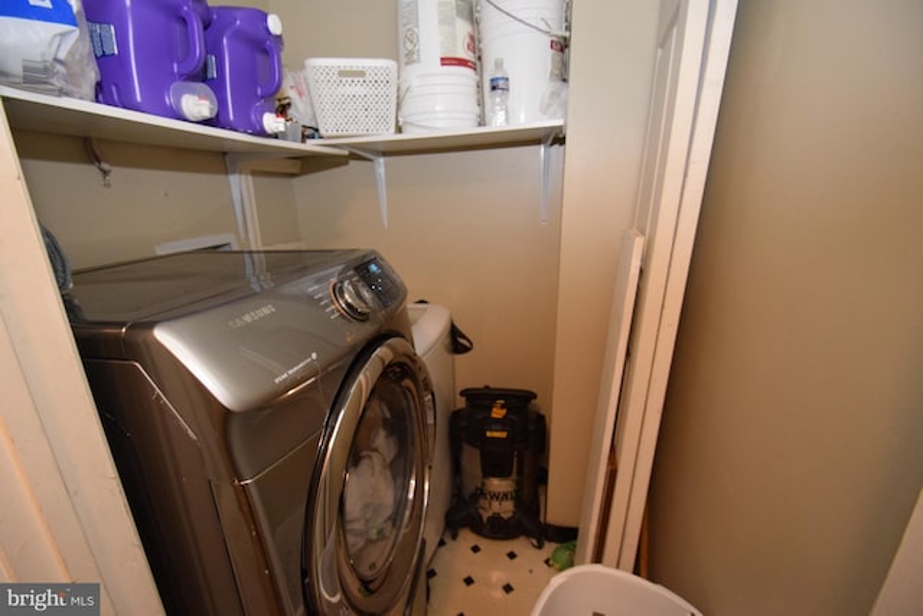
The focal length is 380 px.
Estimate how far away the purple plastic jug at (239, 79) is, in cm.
111.9
